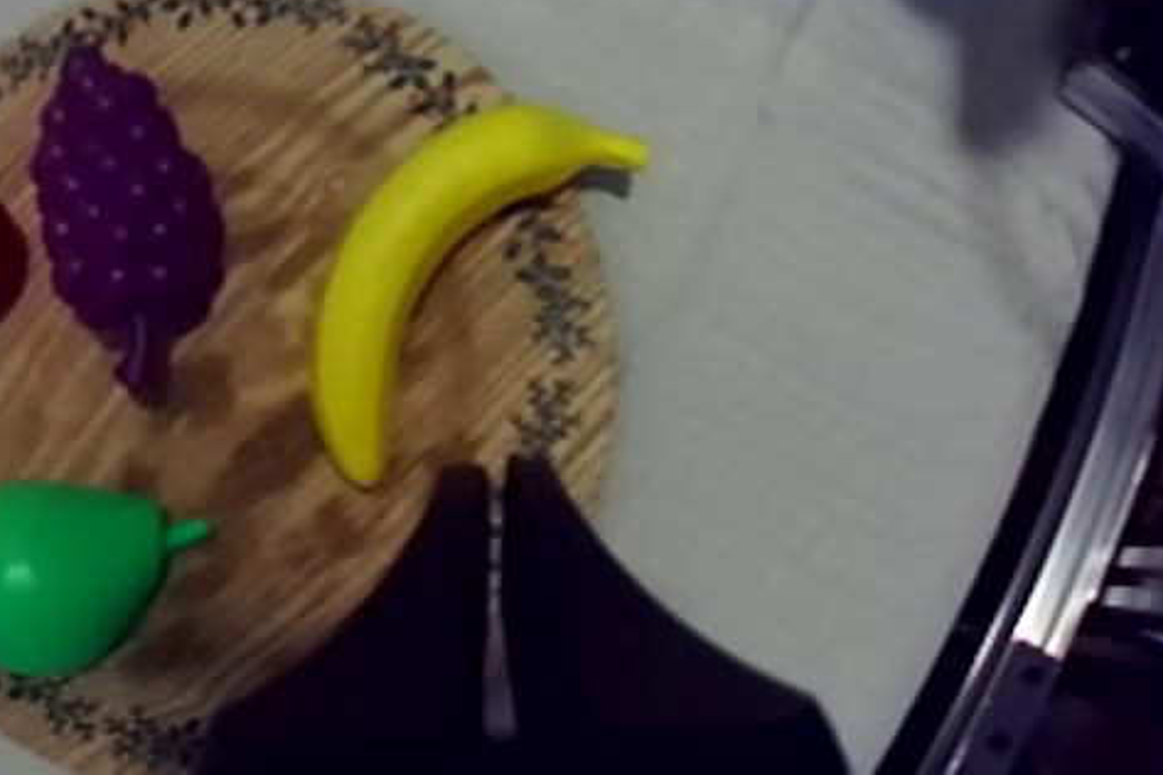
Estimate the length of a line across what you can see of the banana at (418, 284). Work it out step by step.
True size ≈ 13.8 cm
Edge pixels: (314, 407), (565, 114)
Size in the image = √((565 − 314)² + (407 − 114)²) = 386 px
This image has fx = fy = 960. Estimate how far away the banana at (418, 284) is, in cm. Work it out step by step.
Depth = focal length × true size / size in the image = 960 × 13.8 / 386 = 34.3 cm
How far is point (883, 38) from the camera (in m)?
0.382
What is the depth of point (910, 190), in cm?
36.6
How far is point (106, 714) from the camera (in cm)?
32.2
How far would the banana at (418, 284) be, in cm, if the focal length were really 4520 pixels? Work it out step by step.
Depth = focal length × true size / size in the image = 4520 × 13.8 / 386 = 161.6 cm
